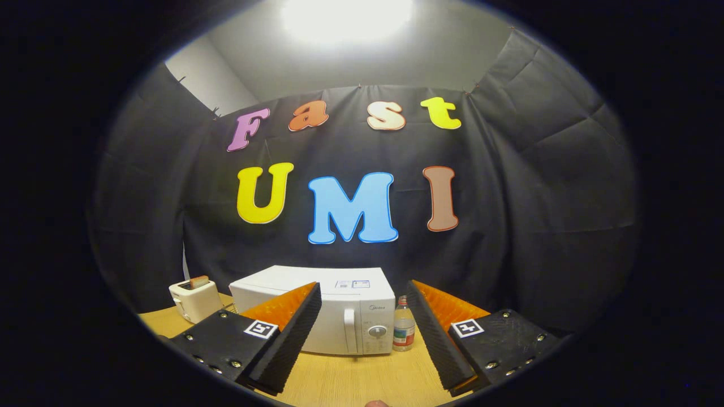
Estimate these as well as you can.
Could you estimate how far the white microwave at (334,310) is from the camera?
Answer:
32.4 centimetres
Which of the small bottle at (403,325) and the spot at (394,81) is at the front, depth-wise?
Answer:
the small bottle at (403,325)
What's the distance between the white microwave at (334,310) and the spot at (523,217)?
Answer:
72.6 centimetres
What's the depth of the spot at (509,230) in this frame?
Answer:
57.9 centimetres
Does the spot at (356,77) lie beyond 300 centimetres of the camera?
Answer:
no
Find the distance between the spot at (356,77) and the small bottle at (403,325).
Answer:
245.7 centimetres
